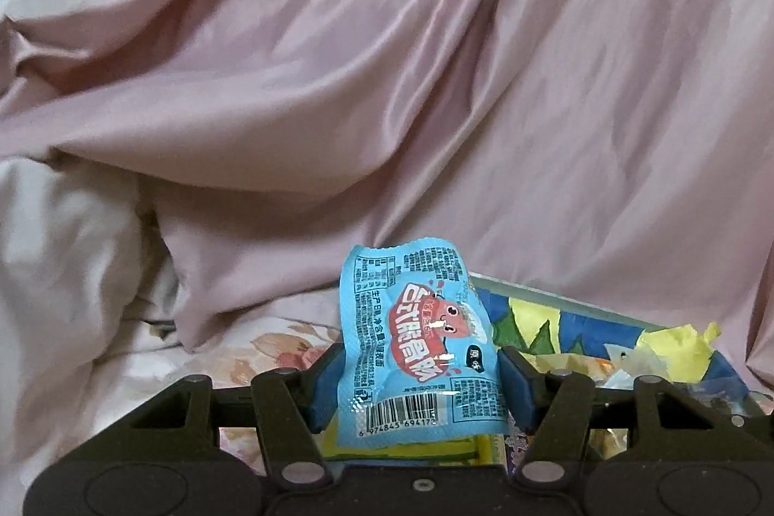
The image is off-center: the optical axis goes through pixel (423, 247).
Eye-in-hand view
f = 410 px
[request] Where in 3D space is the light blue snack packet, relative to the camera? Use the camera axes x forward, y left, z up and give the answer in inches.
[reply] (5.4, 0.0, -1.2)
